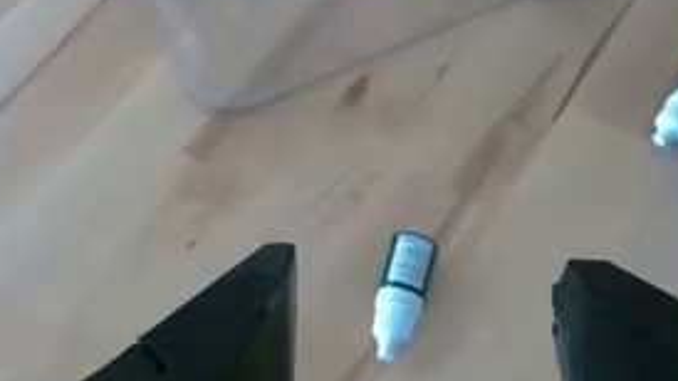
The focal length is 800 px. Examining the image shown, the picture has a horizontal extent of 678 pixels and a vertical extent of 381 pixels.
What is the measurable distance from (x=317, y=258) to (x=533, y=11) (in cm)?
15.9

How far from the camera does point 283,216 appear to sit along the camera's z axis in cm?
34.0

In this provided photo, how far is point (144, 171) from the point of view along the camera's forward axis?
35.7 centimetres

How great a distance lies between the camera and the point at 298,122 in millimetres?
360

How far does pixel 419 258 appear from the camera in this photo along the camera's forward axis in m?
0.307

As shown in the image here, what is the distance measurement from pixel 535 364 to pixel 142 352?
0.822 ft

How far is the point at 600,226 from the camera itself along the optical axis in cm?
32.4

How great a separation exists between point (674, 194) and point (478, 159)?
0.081 m

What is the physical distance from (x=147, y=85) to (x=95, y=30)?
1.82 inches

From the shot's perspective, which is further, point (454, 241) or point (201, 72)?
point (201, 72)

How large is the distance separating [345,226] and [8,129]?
16.6 centimetres

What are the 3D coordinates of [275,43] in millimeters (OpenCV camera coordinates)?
(-30, -71, 382)

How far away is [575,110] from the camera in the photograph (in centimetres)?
34.9

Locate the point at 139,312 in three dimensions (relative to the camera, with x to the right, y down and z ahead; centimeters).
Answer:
(-8.0, 4.9, 32.7)

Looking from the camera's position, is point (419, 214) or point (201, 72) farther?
point (201, 72)

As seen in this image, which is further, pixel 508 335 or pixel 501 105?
pixel 501 105

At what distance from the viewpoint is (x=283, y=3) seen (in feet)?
1.287

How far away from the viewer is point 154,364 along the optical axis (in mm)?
72

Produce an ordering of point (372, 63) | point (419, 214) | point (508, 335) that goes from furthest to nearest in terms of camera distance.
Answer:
1. point (372, 63)
2. point (419, 214)
3. point (508, 335)

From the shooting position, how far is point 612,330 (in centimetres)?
8.8

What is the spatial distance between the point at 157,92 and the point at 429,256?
0.504 ft

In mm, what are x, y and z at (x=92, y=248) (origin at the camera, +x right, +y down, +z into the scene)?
(-103, 24, 342)

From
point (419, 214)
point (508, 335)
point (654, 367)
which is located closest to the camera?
point (654, 367)
